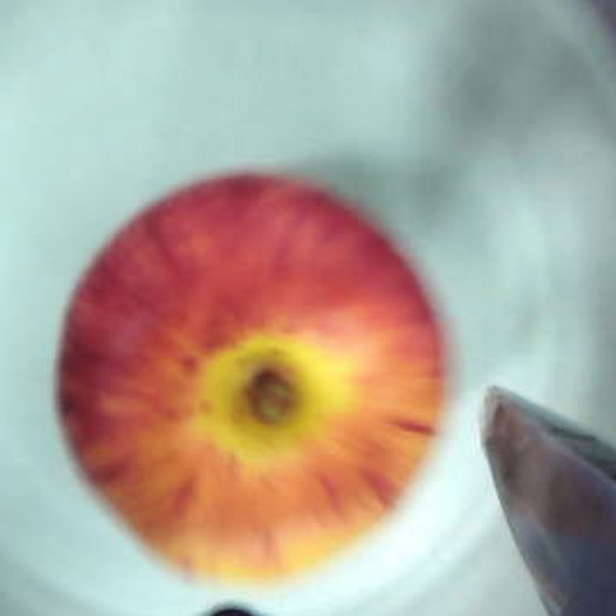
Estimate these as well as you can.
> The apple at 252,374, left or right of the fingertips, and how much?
right 5 millimetres
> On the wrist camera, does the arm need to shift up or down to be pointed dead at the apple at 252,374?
up
